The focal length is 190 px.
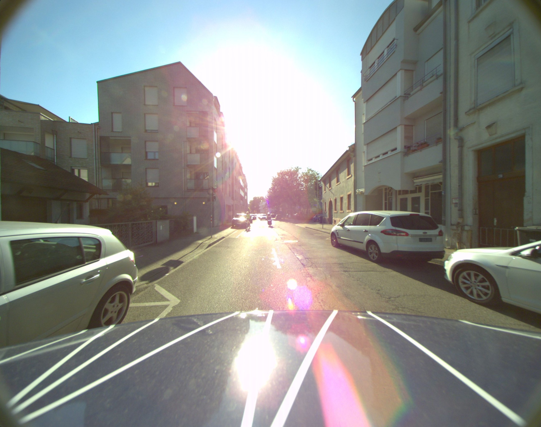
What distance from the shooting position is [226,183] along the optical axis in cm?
2874

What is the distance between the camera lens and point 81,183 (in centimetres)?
1353

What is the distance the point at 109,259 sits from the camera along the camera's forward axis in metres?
2.64

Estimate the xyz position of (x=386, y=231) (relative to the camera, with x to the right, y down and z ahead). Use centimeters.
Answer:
(328, 45, 542)

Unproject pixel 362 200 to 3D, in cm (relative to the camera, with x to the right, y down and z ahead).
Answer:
(665, -110, 1396)

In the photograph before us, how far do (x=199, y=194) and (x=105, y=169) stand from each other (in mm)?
10415

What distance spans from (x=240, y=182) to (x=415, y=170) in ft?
139

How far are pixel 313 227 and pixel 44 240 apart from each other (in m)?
18.4

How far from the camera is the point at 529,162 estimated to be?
16.9 ft

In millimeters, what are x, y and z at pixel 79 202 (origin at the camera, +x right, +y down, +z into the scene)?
(-13323, -904, 13179)

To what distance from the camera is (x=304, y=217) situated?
146 feet

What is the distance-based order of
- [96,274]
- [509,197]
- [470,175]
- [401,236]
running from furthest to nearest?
[470,175], [509,197], [401,236], [96,274]

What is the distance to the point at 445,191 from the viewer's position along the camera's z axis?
24.4 ft

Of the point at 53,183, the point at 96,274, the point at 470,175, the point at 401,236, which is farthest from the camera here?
the point at 53,183

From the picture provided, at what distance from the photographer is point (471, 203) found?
6602 mm

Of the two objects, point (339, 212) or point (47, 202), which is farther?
point (339, 212)

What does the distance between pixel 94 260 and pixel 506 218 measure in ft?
32.9

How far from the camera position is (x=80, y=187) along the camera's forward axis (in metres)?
12.6

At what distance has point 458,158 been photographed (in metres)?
7.01

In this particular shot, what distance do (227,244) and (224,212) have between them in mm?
16008

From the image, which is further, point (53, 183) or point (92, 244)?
point (53, 183)

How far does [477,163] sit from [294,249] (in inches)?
283

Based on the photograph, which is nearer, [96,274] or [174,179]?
[96,274]
